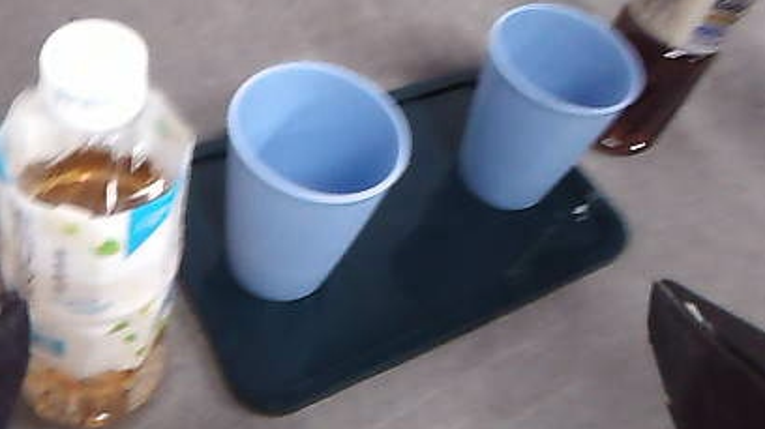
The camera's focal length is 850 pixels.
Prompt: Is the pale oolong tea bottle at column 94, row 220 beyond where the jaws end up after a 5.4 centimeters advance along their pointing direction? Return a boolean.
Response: true

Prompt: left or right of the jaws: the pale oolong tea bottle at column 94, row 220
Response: left

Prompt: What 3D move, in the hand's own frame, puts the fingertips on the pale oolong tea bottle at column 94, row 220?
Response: left by 7.9 centimeters; down by 5.6 centimeters; forward by 13.3 centimeters

